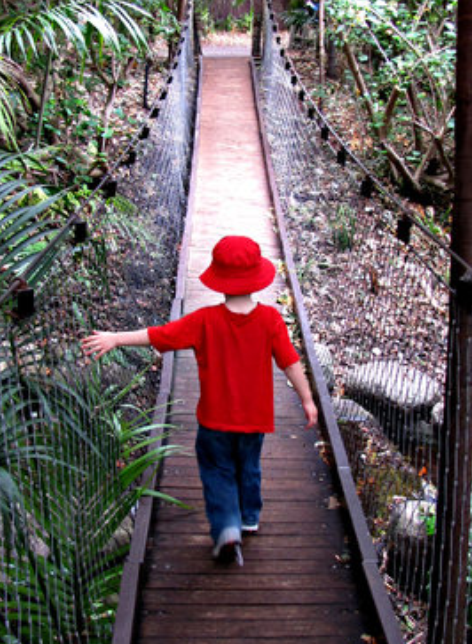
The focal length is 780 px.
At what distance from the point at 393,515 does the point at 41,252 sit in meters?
1.81

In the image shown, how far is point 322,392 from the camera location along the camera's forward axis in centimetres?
313

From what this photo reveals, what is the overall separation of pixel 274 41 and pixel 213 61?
6.64 ft

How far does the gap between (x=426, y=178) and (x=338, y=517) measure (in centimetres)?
530

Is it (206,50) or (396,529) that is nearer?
(396,529)

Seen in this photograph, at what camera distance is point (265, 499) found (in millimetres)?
2610

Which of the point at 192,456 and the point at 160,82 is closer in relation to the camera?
the point at 192,456

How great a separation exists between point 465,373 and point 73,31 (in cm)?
186

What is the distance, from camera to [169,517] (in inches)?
98.2

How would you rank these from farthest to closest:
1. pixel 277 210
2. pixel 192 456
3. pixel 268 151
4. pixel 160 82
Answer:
pixel 160 82 → pixel 268 151 → pixel 277 210 → pixel 192 456

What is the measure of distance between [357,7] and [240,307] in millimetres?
3865

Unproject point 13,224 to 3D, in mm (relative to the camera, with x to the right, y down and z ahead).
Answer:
(-671, -294, 2347)

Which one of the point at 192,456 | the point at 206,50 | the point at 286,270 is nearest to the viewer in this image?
the point at 192,456

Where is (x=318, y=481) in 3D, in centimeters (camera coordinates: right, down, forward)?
(29, 55, 272)

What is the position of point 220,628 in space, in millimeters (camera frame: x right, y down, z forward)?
(-39, 796, 2045)

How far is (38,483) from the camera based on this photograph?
190cm

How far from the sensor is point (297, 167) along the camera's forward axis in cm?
722

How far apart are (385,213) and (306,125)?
114 centimetres

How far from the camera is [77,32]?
9.22 feet

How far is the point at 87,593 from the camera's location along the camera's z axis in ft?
6.52

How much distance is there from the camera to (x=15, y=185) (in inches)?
95.0

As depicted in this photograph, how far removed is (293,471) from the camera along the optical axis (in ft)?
9.12

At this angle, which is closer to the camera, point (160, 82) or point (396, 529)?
point (396, 529)
